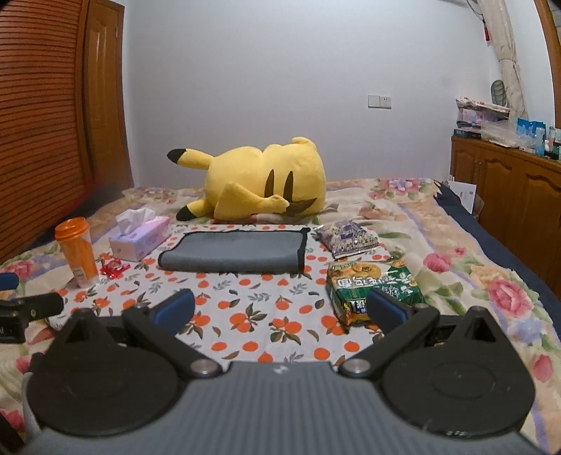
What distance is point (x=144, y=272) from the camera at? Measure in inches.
Roughly 19.5 in
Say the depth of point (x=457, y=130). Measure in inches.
Roughly 59.2 in
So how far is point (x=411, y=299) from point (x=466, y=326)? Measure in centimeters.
Roughly 31.8 cm
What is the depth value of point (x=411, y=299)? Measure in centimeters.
Roughly 34.5 cm
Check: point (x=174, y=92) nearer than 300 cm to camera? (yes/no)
Yes
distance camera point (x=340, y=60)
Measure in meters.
Roughly 1.498 m
